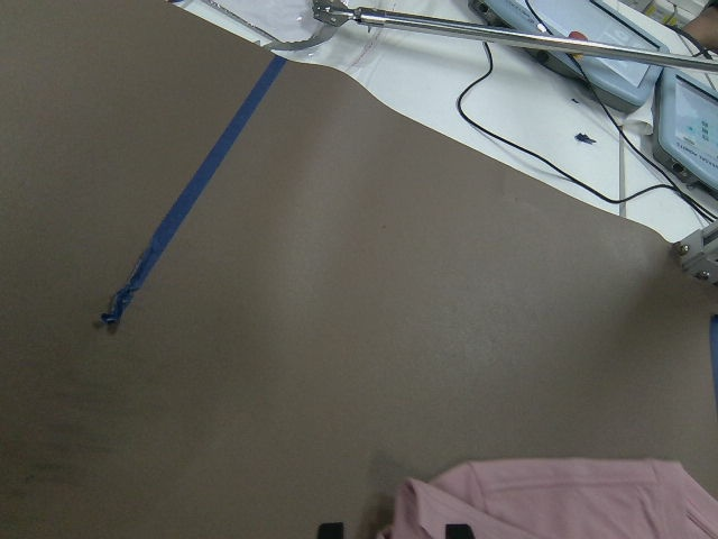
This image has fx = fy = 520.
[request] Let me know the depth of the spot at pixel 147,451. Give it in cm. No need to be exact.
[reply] 24cm.
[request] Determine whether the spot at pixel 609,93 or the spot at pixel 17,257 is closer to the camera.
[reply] The spot at pixel 17,257.
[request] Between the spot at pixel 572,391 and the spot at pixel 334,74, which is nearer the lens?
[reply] The spot at pixel 572,391.
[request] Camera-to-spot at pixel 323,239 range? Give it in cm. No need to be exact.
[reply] 34cm.
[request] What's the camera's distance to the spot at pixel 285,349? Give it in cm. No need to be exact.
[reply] 29cm.
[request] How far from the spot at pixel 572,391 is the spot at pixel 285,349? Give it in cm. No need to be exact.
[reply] 19cm.
